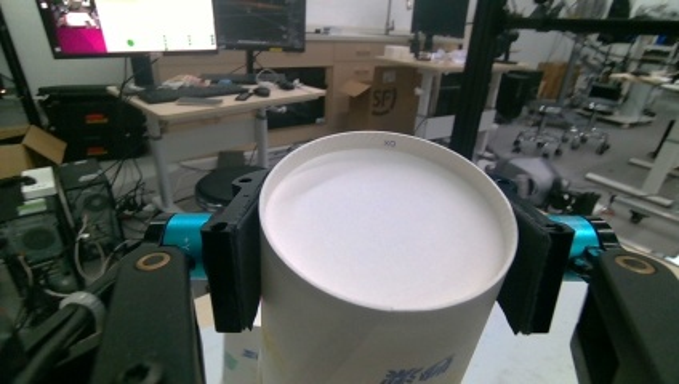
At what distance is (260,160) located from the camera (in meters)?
1.986

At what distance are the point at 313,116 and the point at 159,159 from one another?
149.3 cm

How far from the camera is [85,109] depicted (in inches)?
86.50

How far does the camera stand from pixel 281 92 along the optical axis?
161.4 centimetres

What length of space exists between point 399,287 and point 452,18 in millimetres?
3043

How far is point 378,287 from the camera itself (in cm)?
6.9

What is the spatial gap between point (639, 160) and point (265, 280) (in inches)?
152.70

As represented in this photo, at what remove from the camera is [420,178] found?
0.316ft

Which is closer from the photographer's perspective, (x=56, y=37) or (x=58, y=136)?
(x=56, y=37)

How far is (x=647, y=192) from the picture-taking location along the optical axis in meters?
2.276

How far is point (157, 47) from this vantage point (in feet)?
4.704

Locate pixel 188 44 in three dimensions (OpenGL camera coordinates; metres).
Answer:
(-0.650, 0.633, -1.492)

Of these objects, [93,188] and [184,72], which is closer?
[93,188]

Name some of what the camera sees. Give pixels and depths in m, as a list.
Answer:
- cup (385, 240): 0.079 m

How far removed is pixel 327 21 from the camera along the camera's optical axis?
120.32 inches

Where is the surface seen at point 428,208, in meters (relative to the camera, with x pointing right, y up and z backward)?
(0.023, -0.005, -0.087)

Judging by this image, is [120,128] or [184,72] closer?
[184,72]

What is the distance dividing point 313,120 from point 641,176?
260.2 centimetres
